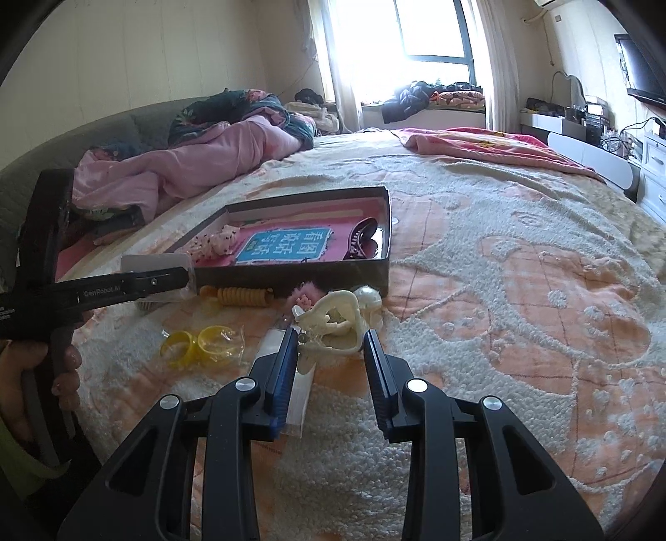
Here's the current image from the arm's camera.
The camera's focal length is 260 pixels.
[request] How distant is the spot at <358, 285> from the spot at <205, 202>? Give it in mm.
[reply] 630 mm.
[request] Find the depth of the spot at <185, 304>. Give it in mm.
[reply] 259 mm.
[request] Let me check the distance from the spot at <460, 71> to the spot at <185, 304>. Give it in mm.
[reply] 3681 mm.
[request] What's the camera's distance to the spot at <522, 241>? Give it in mm.
[reply] 262 mm.
